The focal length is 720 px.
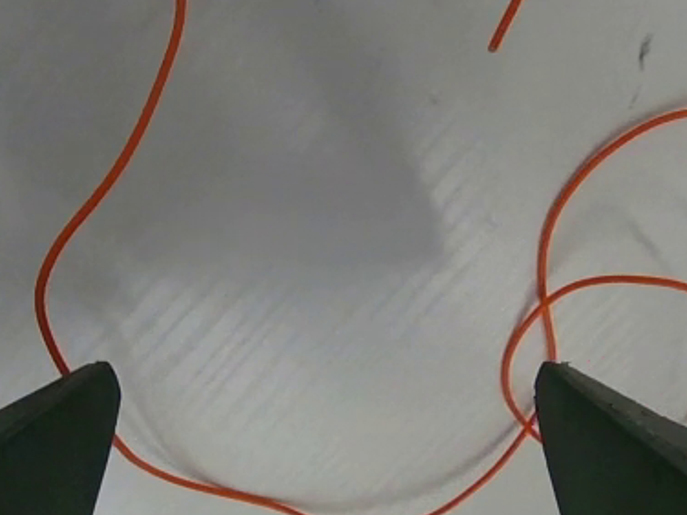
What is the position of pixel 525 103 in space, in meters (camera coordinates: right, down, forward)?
(0.041, -0.035, 0.165)

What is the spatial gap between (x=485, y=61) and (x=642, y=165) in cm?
5.0

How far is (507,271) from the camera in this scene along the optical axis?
0.18 meters

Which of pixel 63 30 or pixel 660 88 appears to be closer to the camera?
pixel 63 30

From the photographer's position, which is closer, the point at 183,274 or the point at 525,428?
the point at 183,274

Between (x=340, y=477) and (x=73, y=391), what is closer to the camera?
(x=73, y=391)

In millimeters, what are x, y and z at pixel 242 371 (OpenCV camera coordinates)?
(-25, 28, 177)

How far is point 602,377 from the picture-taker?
200mm

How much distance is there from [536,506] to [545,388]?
0.08m

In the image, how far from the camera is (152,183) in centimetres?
15.5

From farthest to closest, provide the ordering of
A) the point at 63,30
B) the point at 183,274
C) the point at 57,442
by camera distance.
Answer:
the point at 183,274 > the point at 63,30 > the point at 57,442

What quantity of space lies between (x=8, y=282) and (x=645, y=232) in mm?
155

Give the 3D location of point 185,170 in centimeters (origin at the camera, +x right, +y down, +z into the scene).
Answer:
(-3.4, -1.9, 15.6)

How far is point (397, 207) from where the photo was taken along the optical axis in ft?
0.55

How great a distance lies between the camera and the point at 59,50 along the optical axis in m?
0.14

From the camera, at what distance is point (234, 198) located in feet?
0.53

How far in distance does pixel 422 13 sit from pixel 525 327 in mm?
83

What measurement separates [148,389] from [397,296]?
65mm

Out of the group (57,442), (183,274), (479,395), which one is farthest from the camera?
(479,395)

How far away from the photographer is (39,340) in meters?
0.16

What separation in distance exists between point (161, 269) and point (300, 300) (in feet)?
0.11

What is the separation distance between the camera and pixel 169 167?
6.09 inches

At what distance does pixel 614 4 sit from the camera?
161 millimetres
